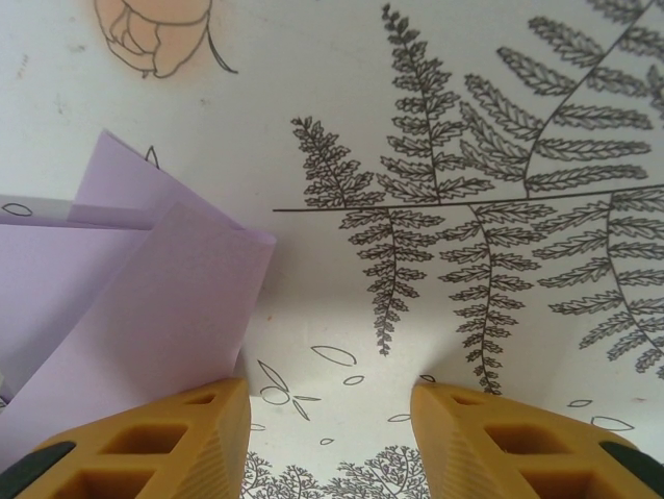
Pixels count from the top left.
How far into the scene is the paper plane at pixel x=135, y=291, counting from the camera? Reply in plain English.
Its depth is about 78 mm.
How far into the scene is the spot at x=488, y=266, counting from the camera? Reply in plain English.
Its depth is about 70 mm.
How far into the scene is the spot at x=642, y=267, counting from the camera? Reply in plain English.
Its depth is about 66 mm.
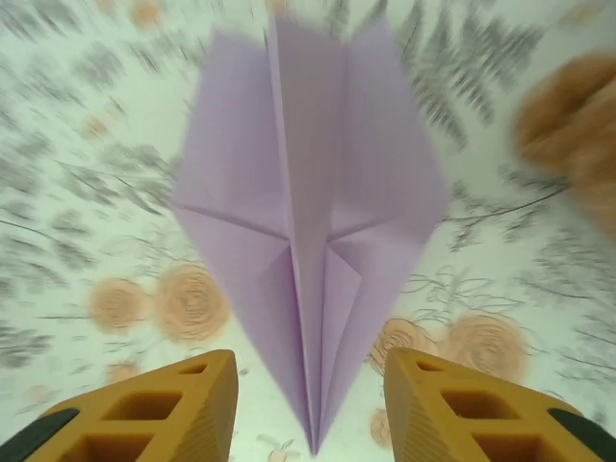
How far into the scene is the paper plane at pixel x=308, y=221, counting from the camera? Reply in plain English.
Its depth is about 181 mm.
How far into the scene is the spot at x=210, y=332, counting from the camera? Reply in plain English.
Its depth is about 194 mm.
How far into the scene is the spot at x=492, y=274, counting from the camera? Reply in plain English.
Its depth is about 183 mm.
